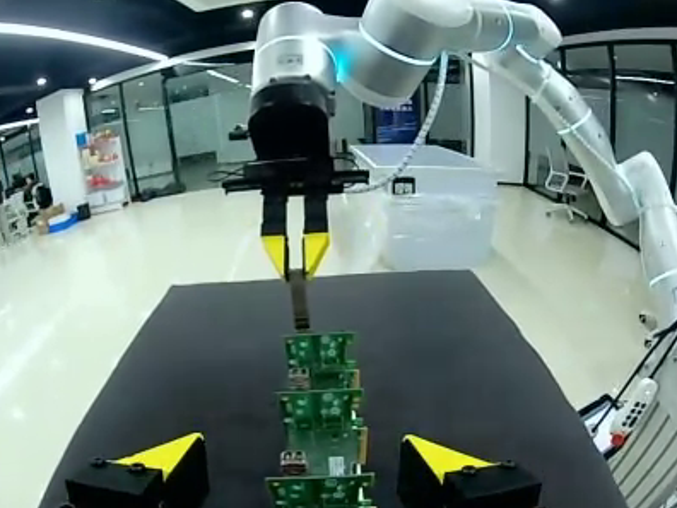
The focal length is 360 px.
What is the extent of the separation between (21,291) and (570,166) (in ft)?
22.603

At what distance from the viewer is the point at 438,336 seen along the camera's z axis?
0.567 meters

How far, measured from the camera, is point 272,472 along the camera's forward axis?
328mm

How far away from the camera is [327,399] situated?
0.830ft

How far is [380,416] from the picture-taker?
40.7 cm

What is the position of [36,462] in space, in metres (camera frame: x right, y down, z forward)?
(-1.369, 0.888, 0.984)

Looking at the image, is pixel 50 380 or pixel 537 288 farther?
pixel 537 288

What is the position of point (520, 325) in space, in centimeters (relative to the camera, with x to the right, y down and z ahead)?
(113.2, 40.5, 199.2)

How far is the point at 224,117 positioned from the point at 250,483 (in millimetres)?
5782

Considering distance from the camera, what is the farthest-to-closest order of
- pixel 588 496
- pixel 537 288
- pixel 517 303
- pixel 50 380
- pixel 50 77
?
pixel 50 77, pixel 537 288, pixel 517 303, pixel 50 380, pixel 588 496

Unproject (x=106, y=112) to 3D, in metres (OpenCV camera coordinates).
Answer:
(-3.907, -2.648, 4.986)

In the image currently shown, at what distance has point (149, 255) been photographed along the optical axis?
3246 mm

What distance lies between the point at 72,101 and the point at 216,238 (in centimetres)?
435.1

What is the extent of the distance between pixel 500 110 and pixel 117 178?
6.083 m

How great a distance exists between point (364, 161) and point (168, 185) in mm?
4021

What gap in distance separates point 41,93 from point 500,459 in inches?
287.75

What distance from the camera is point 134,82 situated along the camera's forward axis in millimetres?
4925

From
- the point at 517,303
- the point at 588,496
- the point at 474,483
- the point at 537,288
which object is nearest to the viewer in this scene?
the point at 474,483

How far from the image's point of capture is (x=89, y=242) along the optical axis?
152.74 inches

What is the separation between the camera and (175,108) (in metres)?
5.142

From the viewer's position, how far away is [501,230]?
3.644 metres

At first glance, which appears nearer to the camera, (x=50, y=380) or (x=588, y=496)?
(x=588, y=496)
